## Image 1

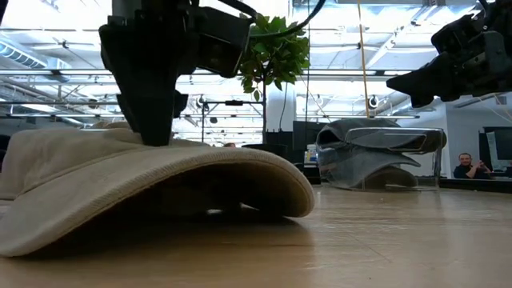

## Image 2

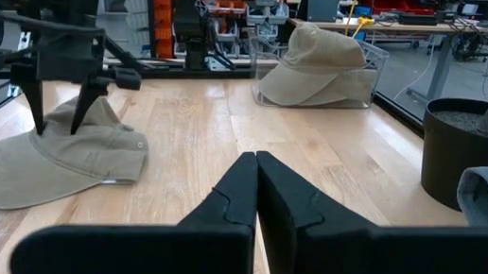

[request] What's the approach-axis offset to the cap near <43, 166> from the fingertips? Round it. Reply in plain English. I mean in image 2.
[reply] 0.20 meters more.
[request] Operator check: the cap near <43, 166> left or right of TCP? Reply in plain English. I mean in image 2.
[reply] Left, as far as I can tell.
